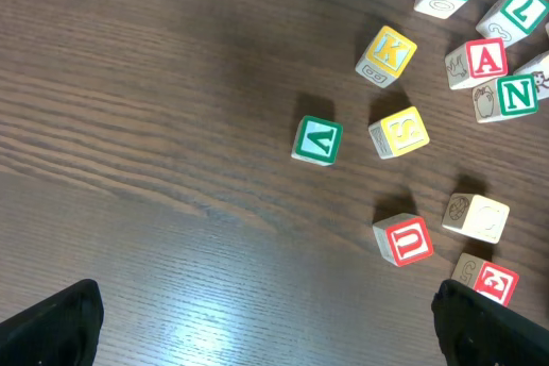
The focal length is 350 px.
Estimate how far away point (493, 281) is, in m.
0.257
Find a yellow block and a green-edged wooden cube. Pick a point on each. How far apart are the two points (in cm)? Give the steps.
Yellow block: pixel (391, 51), depth ≈ 26.0 cm
Green-edged wooden cube: pixel (320, 133), depth ≈ 25.7 cm
Difference in the image plane ≈ 8.3 cm
Depth difference = 26.0 − 25.7 = 0.3 cm
Total distance = √(difference in the image plane² + depth difference²) = √(8.3² + 0.3²) = 8.3 cm
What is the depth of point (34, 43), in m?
0.285
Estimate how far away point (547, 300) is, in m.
0.288
